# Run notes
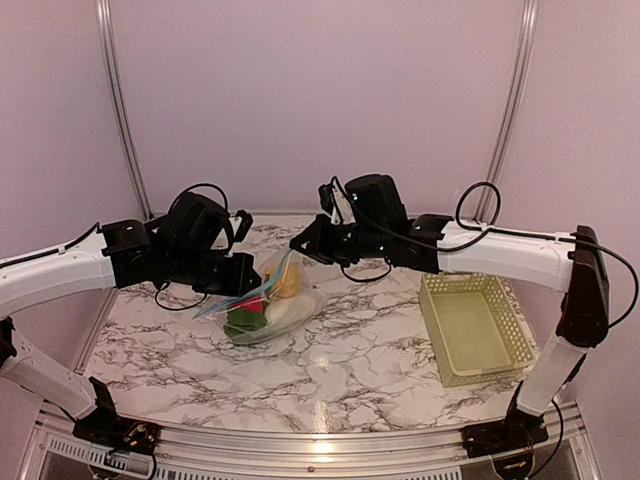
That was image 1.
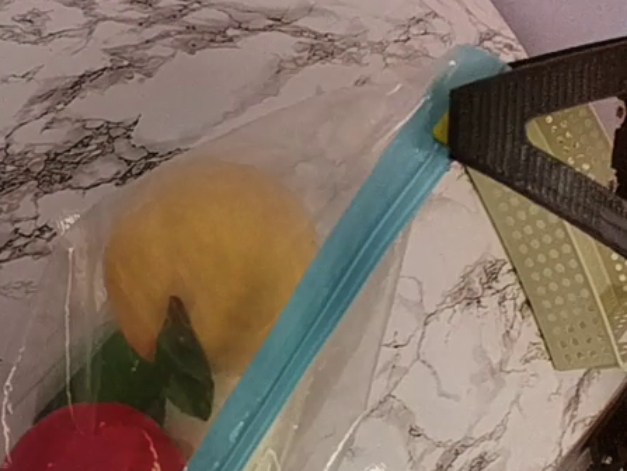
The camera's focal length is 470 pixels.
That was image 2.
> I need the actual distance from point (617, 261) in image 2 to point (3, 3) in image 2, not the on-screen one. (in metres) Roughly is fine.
0.72 metres
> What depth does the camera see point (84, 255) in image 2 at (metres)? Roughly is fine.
0.28 metres
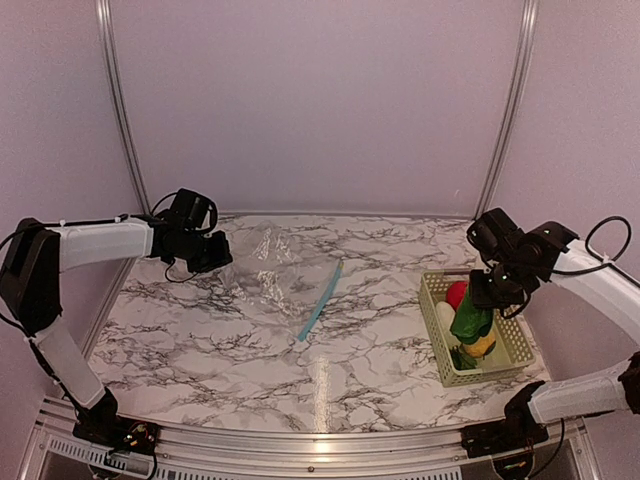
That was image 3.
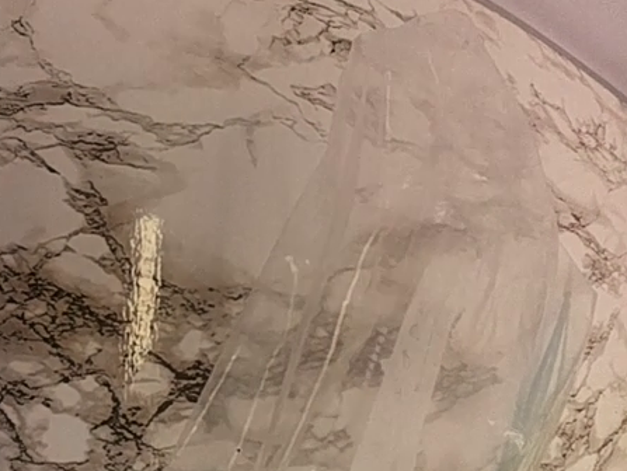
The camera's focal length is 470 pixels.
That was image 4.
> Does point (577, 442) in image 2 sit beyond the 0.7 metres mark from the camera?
no
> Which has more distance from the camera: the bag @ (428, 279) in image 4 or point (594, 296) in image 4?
point (594, 296) in image 4
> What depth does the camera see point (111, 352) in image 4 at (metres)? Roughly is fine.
0.18 metres
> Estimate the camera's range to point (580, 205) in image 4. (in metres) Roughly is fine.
0.38 metres
